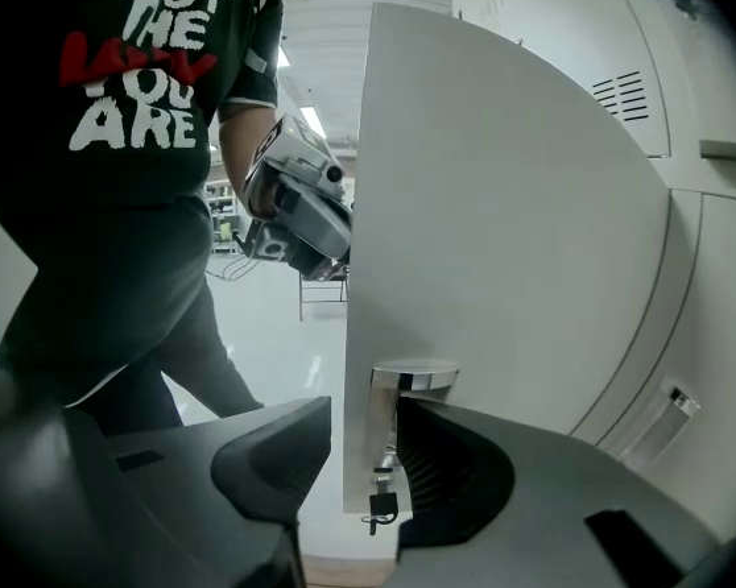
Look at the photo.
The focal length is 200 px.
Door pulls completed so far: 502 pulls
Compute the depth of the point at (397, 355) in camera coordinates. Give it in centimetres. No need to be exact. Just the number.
9

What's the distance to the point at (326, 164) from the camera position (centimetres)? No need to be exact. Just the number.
20

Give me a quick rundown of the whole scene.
Two dark gripper fingers are in the foreground, next to a pale door or panel with a shiny metal handle and a key hanging near it. On the left, someone in a dark printed t-shirt is holding a grey and black device. Behind them is a bright room with a light floor, ceiling lights and some shelving.

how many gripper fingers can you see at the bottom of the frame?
There are two gripper fingers.

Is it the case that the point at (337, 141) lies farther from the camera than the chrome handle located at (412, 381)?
Yep

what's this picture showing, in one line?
A gripper's view of a pale door or panel with a metal handle, with a person in a dark t-shirt holding a device on the left.

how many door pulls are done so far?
502 pulls are done so far.

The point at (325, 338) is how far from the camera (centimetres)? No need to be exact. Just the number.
173

